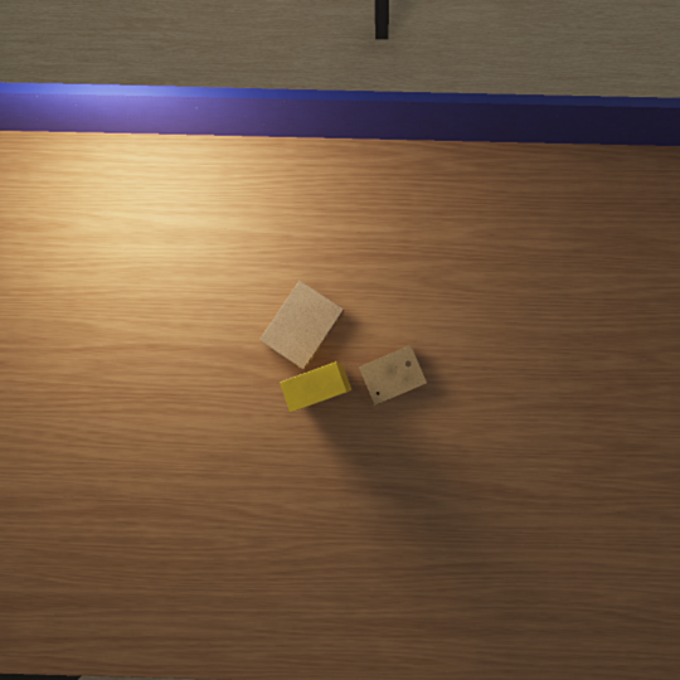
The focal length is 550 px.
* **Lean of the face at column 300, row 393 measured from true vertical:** 90 degrees
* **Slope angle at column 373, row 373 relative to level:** 0 degrees
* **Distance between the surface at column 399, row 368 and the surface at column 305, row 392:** 23 centimetres
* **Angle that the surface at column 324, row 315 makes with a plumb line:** 90 degrees
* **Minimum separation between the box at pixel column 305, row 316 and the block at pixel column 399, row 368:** 10 centimetres
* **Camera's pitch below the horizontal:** 84 degrees
